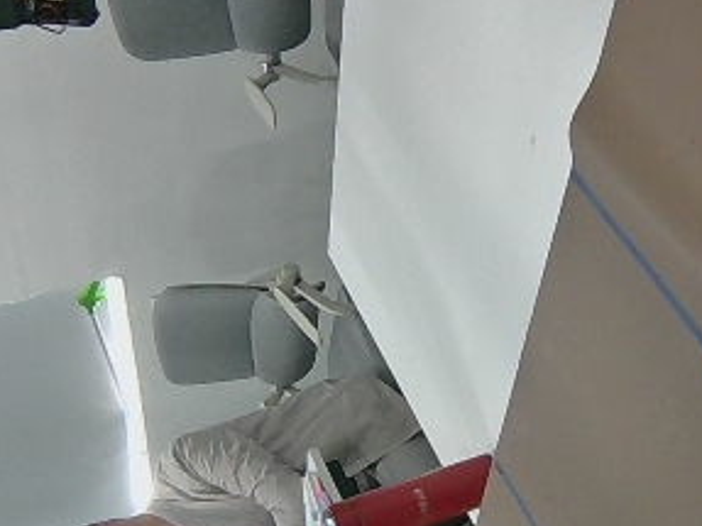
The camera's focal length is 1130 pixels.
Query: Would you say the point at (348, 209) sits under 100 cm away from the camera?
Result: no
